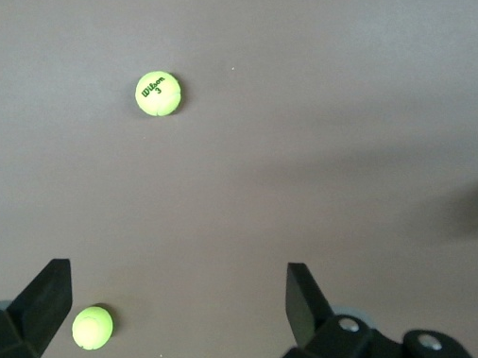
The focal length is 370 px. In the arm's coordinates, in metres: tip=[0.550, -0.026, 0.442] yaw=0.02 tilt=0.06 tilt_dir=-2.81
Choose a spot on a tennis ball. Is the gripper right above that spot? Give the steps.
Tennis ball: pixel (158, 88)
Where the gripper would land: (212, 153)
Gap right in the picture ~ -0.075 m
Gap up in the picture ~ 0.106 m
Picture right, in the arm's axes = (cos(yaw), sin(yaw)) = (cos(0.02), sin(0.02)) = (1.000, 0.020)
Picture up, in the arm's axes = (-sin(yaw), cos(yaw)) = (-0.020, 1.000)
Move = gap right * picture right + gap up * picture up = -0.075 * (1.000, 0.020) + 0.106 * (-0.020, 1.000) = (-0.077, 0.104) m
Goal = tip + move = (0.550, -0.026) + (-0.077, 0.104) = (0.473, 0.078) m
Length of the move = sqrt((-0.077)**2 + 0.104**2) = 0.129 m
Lined up (within 0.02 m)? 0.129 >= 0.02, so no
